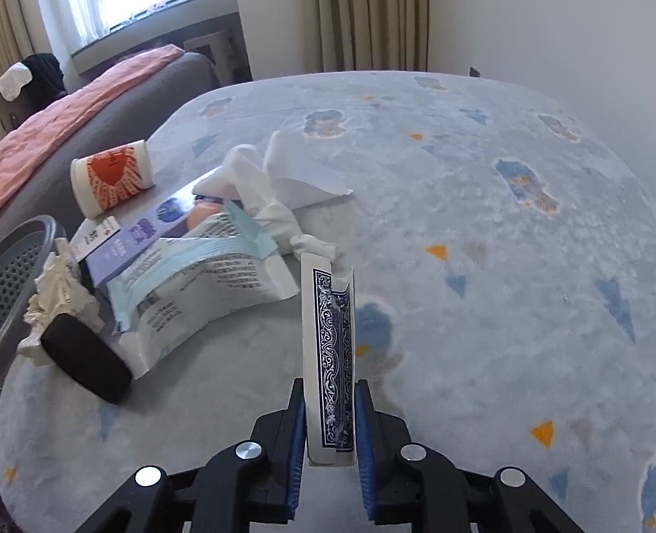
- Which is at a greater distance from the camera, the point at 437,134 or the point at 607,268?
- the point at 437,134
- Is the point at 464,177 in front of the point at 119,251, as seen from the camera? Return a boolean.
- false
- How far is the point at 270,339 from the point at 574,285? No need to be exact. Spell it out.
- twenty-one centimetres
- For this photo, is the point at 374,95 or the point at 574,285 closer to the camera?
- the point at 574,285
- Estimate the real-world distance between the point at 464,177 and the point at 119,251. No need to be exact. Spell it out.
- twenty-nine centimetres
